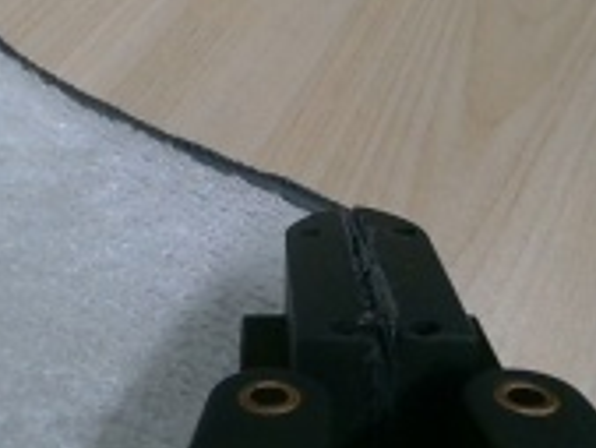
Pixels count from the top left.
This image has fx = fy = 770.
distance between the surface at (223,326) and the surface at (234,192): 1 inch
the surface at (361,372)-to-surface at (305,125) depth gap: 3 inches
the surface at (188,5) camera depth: 6 inches
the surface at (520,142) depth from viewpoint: 7 inches
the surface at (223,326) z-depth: 5 inches
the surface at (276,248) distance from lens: 5 inches
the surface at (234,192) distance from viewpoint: 6 inches
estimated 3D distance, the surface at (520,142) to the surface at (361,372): 4 inches
